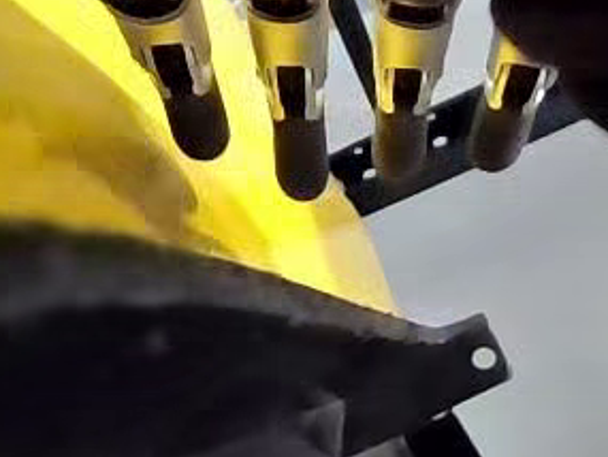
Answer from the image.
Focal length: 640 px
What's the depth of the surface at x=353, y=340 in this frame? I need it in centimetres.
11.3 centimetres.
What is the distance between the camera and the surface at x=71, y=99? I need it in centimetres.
12.3 centimetres.
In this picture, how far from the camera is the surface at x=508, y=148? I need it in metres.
0.171 metres.
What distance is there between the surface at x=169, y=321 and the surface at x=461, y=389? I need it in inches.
3.3 inches.
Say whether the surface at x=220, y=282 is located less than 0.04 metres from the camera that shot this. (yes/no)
No.
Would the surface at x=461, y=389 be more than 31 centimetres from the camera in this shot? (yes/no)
No.
